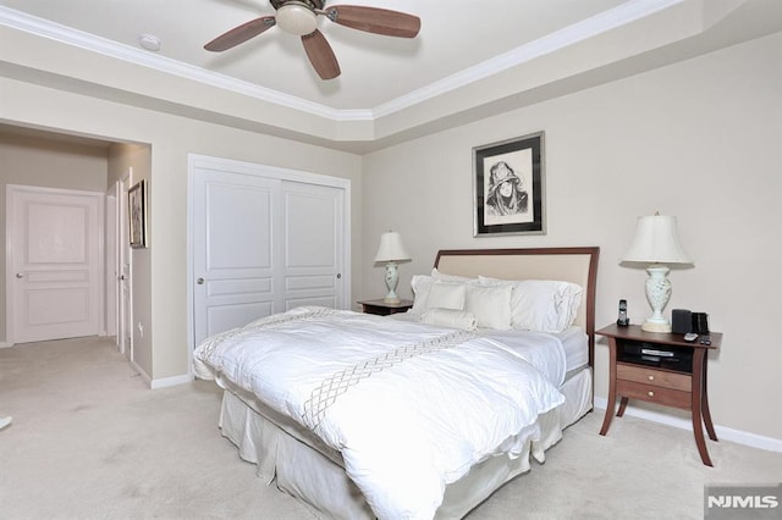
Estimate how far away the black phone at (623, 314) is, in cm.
291.2
